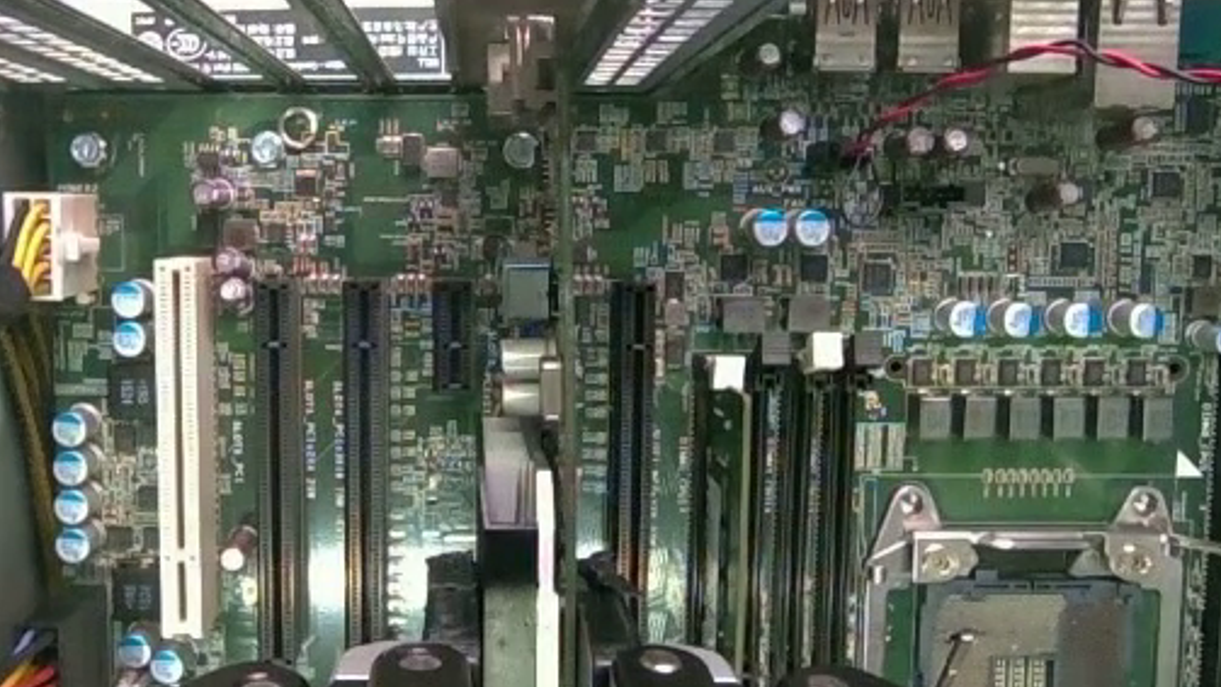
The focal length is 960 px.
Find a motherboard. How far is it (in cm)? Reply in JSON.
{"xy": [882, 409], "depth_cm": 22.4}
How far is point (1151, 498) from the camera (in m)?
0.23
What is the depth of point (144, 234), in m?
0.22
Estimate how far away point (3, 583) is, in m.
0.21
